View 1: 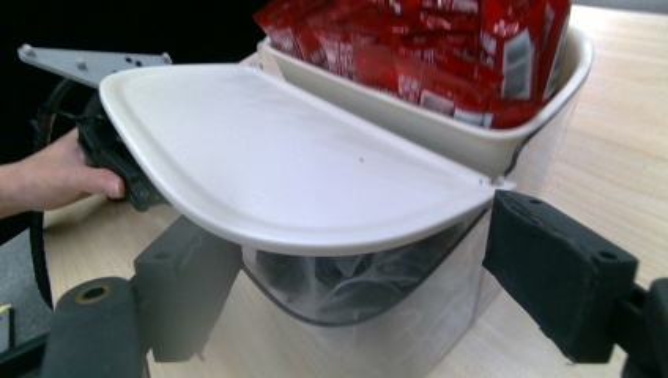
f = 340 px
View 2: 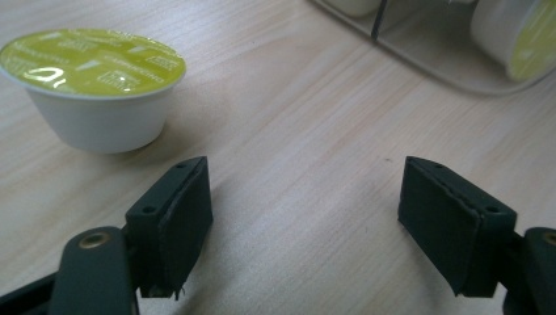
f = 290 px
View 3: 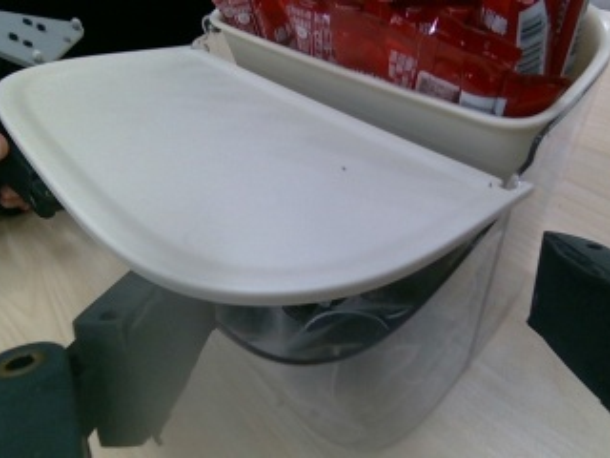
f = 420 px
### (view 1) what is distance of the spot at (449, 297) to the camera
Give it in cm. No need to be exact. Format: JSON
{"result_cm": 14}

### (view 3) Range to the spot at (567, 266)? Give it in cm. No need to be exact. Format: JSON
{"result_cm": 8}

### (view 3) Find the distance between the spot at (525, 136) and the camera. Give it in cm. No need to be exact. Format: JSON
{"result_cm": 10}

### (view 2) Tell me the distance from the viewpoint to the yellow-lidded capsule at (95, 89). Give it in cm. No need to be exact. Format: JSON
{"result_cm": 9}

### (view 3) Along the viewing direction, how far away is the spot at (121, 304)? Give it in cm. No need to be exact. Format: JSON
{"result_cm": 7}

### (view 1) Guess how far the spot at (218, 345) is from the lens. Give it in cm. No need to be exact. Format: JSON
{"result_cm": 23}

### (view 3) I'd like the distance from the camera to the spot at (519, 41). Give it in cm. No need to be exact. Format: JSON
{"result_cm": 11}

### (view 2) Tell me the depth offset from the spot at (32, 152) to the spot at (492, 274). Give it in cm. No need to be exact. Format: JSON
{"result_cm": -6}

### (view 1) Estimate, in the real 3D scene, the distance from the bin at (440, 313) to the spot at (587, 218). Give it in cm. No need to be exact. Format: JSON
{"result_cm": 15}

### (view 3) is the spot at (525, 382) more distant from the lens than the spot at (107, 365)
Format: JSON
{"result": true}

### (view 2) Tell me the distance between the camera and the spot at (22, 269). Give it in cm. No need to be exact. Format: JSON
{"result_cm": 10}

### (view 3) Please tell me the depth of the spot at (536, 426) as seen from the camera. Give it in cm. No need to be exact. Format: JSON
{"result_cm": 17}

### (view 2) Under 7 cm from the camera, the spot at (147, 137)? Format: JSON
{"result": false}

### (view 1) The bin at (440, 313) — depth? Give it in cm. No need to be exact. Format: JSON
{"result_cm": 14}

